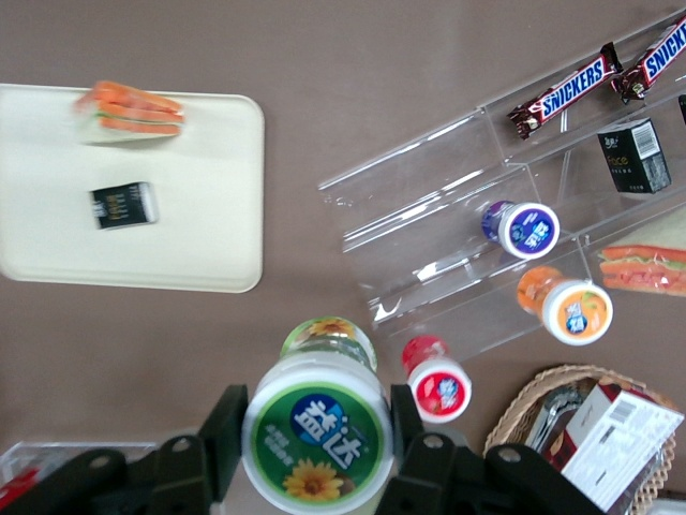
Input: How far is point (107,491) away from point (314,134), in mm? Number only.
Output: 508
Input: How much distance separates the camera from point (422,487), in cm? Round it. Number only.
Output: 8
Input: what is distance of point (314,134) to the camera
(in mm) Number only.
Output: 553
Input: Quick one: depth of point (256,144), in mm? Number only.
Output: 554
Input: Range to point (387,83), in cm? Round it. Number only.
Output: 54
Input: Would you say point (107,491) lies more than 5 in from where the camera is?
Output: No
